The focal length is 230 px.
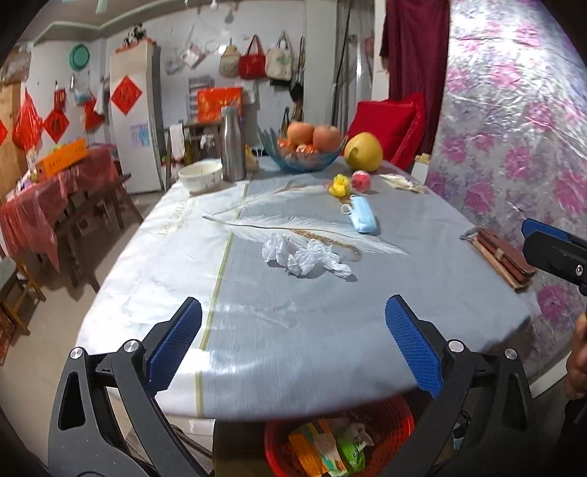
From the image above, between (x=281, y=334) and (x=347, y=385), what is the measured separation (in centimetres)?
8.8

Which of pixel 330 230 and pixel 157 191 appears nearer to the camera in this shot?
pixel 330 230

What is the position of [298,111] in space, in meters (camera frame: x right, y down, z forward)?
(0.051, -1.361, 2.232)

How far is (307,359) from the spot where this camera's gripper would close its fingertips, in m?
0.109

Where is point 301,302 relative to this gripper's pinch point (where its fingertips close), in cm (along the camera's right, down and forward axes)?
(0.9, 4.7, 13.6)

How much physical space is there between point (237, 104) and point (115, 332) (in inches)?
85.08

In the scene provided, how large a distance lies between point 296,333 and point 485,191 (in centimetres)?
70.3

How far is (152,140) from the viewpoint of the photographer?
1.898 meters

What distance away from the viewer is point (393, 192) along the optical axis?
0.564 meters

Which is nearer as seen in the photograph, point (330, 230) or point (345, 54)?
point (330, 230)

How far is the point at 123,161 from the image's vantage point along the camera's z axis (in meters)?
1.957

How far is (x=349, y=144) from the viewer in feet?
2.192

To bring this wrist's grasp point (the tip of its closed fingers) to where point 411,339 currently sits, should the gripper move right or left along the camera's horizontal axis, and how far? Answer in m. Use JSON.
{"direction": "right", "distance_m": 0.048}

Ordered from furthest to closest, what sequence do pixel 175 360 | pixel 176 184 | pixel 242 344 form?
pixel 176 184, pixel 242 344, pixel 175 360

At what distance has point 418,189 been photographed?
57.1cm

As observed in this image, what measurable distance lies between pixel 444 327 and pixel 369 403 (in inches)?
4.98

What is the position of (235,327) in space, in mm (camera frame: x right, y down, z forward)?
(-65, 103, 231)

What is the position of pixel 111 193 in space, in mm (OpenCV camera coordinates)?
(-1546, -353, 1427)

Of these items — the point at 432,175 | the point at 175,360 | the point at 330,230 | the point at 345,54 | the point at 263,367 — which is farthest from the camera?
the point at 345,54

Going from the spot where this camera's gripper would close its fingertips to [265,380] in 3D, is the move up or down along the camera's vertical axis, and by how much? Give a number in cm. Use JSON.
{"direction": "down", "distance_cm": 10.2}

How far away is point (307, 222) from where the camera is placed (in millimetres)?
424

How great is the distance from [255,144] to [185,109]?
954 millimetres

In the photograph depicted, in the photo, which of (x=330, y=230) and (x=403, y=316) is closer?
(x=403, y=316)

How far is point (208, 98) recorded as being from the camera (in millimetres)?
1742

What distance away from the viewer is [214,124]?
188.0 centimetres

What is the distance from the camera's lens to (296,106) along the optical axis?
219.3 cm

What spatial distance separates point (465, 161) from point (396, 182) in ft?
0.960
